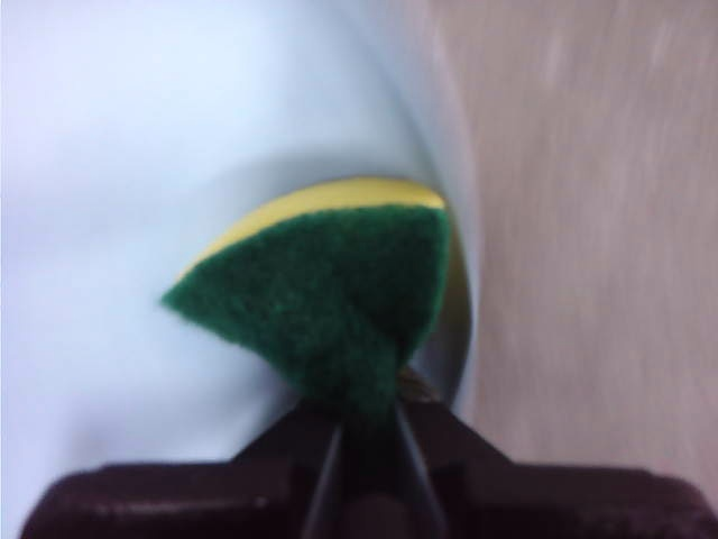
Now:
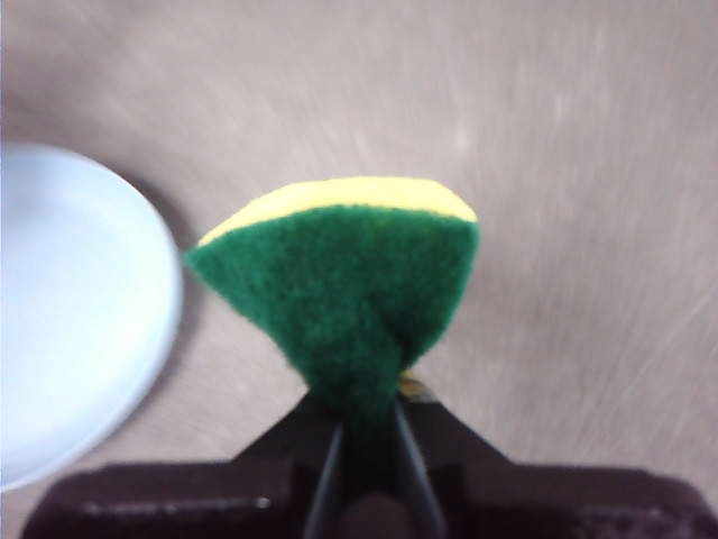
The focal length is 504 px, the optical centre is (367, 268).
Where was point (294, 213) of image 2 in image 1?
moved
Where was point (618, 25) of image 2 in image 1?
out of view
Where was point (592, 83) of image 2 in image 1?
[690, 48]
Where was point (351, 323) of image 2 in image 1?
moved
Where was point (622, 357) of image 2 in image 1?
[683, 355]
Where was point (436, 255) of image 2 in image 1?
moved
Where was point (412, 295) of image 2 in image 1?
moved
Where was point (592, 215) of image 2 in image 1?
[675, 196]
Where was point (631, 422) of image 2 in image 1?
[683, 423]
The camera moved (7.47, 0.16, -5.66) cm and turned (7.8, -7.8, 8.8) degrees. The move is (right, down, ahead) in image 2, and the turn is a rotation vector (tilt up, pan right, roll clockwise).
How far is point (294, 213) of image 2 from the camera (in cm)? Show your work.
In image 1: it moved, so can't triangulate
Depth ≈ 9.4 cm
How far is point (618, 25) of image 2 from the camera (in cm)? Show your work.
In image 1: out of view, so can't triangulate
Depth ≈ 42.5 cm
